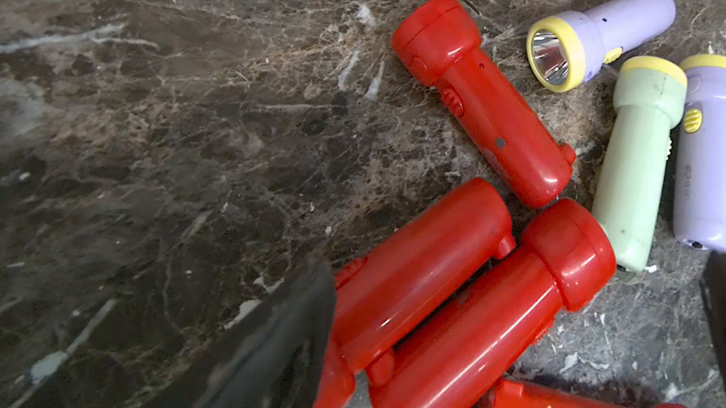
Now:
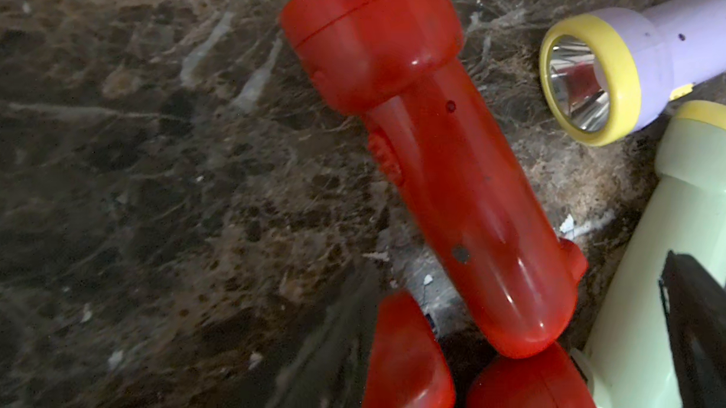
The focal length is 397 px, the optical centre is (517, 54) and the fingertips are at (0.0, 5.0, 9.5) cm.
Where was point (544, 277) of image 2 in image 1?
[549, 155]
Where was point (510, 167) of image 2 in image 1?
[518, 98]
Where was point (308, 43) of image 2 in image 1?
[407, 46]
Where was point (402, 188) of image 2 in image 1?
[463, 116]
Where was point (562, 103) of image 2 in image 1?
[542, 72]
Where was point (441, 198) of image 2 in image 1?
[484, 113]
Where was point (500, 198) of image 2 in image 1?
[516, 110]
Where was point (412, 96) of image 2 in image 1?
[460, 65]
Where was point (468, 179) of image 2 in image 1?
[496, 102]
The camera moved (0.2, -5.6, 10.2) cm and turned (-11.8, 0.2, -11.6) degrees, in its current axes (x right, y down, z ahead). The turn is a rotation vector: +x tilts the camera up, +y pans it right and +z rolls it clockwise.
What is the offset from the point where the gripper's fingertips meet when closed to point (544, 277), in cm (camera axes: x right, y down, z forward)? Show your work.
Match in image 1: (549, 155)
Lens distortion: small
Without the rotation = (549, 155) rotated by (11.8, -0.2, 11.6) degrees = (534, 76)
Parallax in y = 76 − 277 = -201 px
Pixels from centre = 76 − 54 = 22 px
Depth = (focal length × move down − pixels from centre × move ahead) ÷ parallax = (397 × (-5.6) − 22 × 10.2) ÷ (-201) = (-2223.2 − 224.4) ÷ (-201) = -2447.6 ÷ (-201) = 12.2 cm
Right of the camera ≈ 0.8 cm
Down from the camera ≈ 6.5 cm
From the fingertips = (right, down, depth) − fingertips = (0.8, 6.5, 12.2) − (0.0, 5.0, 9.5) = (0.8, 1.5, 2.7) cm
Between the fingers? no
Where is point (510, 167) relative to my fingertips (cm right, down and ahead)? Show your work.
Match in image 1: (518, 98)
Lens distortion: small
Without the rotation = (518, 98) rotated by (11.8, -0.2, 11.6) degrees = (516, 16)
Parallax in y = 16 − 167 = -151 px
Pixels from centre = 16 − 54 = -38 px
Depth = (focal length × move down − pixels from centre × move ahead) ÷ parallax = (397 × (-5.6) − (-38) × 10.2) ÷ (-151) = (-2223.2 − (-387.6)) ÷ (-151) = -1835.6 ÷ (-151) = 12.2 cm
Right of the camera ≈ -0.2 cm
Down from the camera ≈ 3.2 cm
From the fingertips = (right, down, depth) − fingertips = (-0.2, 3.2, 12.2) − (0.0, 5.0, 9.5) = (-0.2, -1.8, 2.7) cm
Between the fingers? no
